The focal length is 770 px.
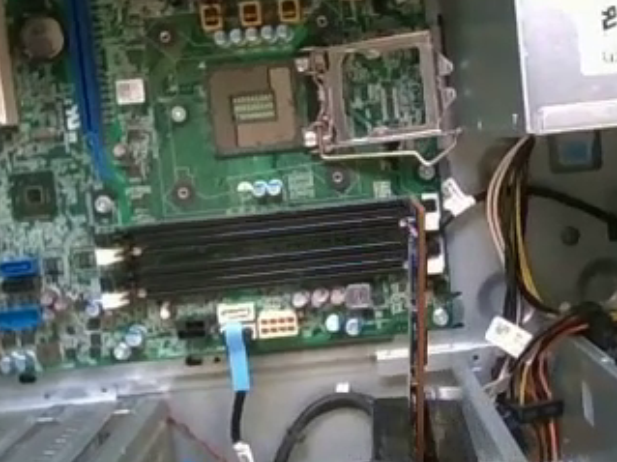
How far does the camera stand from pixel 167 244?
373 millimetres

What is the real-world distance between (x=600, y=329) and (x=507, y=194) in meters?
0.085

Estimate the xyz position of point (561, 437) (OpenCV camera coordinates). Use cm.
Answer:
(12.4, 10.1, 36.6)

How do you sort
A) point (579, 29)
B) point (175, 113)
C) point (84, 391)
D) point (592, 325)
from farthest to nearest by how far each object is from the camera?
point (84, 391)
point (175, 113)
point (592, 325)
point (579, 29)

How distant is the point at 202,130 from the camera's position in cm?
37.2

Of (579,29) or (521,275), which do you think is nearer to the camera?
(579,29)

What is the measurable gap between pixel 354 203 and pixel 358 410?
0.367ft

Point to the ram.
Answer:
(416, 323)

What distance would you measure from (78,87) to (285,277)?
0.434ft

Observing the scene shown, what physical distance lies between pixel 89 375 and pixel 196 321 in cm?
7.0

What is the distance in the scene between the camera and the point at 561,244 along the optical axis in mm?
379

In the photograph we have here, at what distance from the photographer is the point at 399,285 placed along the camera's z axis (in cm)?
37.5

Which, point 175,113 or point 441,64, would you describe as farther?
point 175,113

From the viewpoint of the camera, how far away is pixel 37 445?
335 mm

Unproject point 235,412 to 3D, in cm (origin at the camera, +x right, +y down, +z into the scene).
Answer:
(-3.5, 8.9, 37.9)

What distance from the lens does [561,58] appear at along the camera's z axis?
0.223 m

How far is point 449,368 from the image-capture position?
38.4 centimetres

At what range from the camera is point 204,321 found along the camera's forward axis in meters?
0.370
